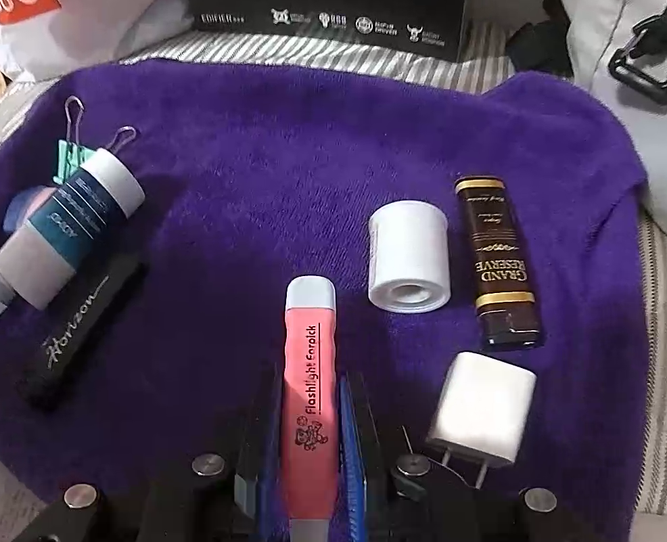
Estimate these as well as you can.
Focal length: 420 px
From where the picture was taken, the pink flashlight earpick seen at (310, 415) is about 112 millimetres away.
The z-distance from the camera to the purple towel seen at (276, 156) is 201 millimetres.
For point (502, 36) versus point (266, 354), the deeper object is point (502, 36).
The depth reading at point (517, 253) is 154 millimetres.
